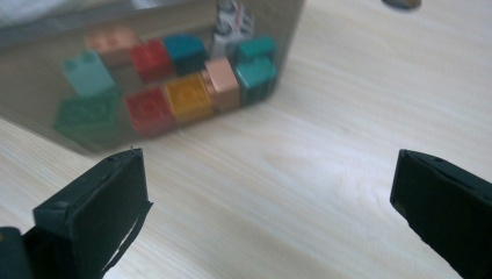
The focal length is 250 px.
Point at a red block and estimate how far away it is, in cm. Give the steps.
Location: (151, 114)
Edges: (131, 118), (168, 107)
Apparent span = sqrt((168 - 131)^2 + (118 - 107)^2) = 39 px
Real span: about 2.8 cm
Depth = focal length * real span / apparent span = 250 * 2.8 / 39 = 17.9 cm
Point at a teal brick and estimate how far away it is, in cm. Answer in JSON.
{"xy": [87, 74], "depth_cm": 13.8}
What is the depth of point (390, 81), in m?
0.252
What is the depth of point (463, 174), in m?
0.066
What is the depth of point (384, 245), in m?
0.181
